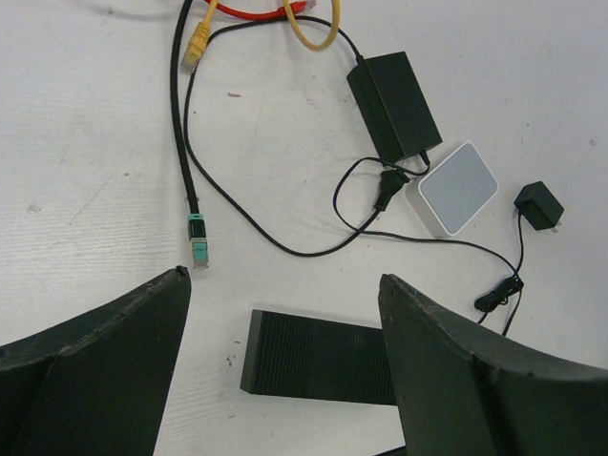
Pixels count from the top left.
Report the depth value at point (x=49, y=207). 308 millimetres
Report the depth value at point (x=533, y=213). 501 millimetres
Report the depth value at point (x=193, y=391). 326 millimetres
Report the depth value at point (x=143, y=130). 347 millimetres
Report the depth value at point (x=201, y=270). 345 millimetres
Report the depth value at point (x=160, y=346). 121 millimetres
